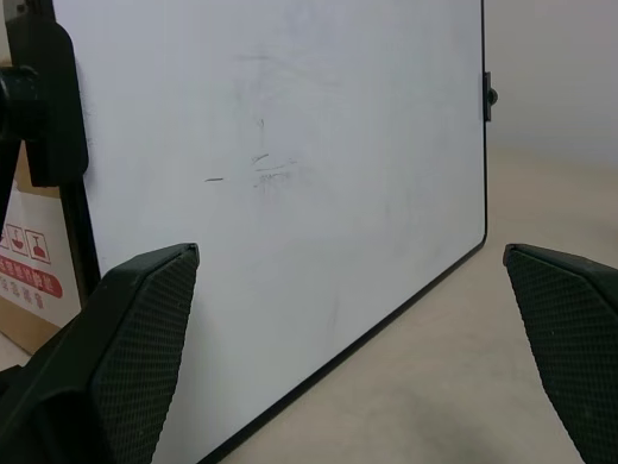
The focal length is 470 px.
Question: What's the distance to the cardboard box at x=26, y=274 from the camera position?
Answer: Roughly 15.2 centimetres from the viewpoint.

